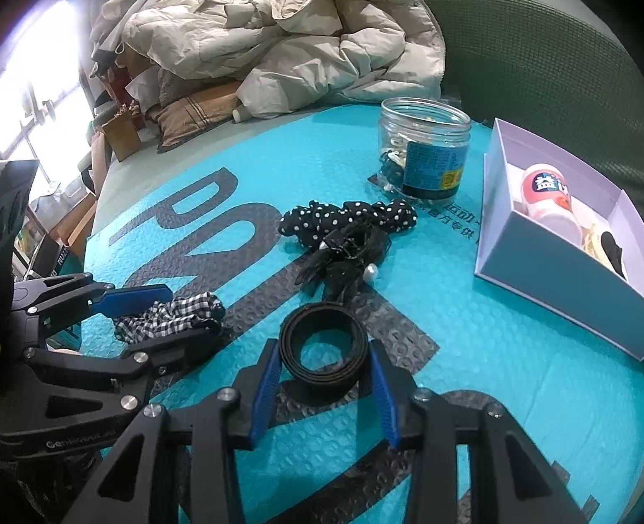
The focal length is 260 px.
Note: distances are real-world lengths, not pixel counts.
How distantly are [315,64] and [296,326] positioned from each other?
1.517 ft

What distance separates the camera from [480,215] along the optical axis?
19.3cm

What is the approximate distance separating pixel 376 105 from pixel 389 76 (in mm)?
68

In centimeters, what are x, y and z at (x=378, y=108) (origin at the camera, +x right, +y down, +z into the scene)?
(10.1, -28.0, 39.4)

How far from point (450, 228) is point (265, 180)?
18.8 centimetres

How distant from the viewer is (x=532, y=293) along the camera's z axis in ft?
0.426

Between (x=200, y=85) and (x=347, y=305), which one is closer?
(x=347, y=305)

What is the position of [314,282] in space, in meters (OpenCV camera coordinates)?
(-0.005, 0.013, 0.162)

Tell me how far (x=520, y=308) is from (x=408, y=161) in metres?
0.134

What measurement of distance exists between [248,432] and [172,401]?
9.5cm

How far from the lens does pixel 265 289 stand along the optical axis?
0.544 feet

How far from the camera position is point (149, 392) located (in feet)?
0.260

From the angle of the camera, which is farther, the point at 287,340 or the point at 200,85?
the point at 200,85

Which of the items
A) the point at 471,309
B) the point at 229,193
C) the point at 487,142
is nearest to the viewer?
the point at 471,309

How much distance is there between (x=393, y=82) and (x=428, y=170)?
0.332 meters

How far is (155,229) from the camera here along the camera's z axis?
0.231 m

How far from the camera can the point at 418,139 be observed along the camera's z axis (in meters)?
0.160

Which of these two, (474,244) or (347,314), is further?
(474,244)

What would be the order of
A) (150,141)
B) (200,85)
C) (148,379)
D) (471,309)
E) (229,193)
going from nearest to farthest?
1. (148,379)
2. (471,309)
3. (229,193)
4. (200,85)
5. (150,141)

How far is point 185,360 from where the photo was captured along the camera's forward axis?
10.9 cm

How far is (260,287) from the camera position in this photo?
0.168 metres

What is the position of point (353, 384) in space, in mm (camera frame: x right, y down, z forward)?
(16, 63, 120)

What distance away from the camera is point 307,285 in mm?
161
